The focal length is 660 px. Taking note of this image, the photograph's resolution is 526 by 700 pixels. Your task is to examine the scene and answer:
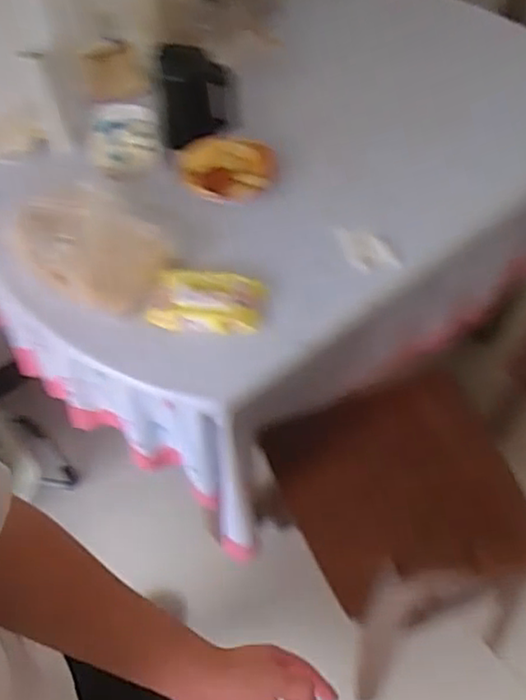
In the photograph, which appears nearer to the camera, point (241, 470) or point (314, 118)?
point (241, 470)

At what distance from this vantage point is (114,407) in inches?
42.84

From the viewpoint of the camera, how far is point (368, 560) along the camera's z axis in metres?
1.210

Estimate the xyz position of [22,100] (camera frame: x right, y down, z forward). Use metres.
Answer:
(-0.427, -0.442, 1.170)

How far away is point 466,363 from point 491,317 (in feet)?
0.521

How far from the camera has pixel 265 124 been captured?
144.0 centimetres

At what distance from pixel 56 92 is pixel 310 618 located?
129.1cm

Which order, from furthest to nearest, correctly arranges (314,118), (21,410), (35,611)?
(21,410) > (314,118) > (35,611)

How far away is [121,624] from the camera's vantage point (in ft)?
1.806

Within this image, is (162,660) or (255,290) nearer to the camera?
(162,660)

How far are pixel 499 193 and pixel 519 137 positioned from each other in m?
0.134

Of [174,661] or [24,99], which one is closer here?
[174,661]

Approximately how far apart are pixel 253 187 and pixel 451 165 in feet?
2.017

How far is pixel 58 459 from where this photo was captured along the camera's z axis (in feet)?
5.351

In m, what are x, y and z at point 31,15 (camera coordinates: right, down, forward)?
(-0.386, -0.558, 1.105)

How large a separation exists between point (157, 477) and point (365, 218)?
821 mm

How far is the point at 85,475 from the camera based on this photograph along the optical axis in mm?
1619

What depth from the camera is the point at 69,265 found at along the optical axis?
1075 millimetres

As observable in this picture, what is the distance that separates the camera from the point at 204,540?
1643mm

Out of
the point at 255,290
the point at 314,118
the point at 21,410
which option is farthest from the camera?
the point at 21,410

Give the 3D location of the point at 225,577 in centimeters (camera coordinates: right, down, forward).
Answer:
(-9.3, 56.9, 162.8)

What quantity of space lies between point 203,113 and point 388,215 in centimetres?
55.9

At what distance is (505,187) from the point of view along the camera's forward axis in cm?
158.2
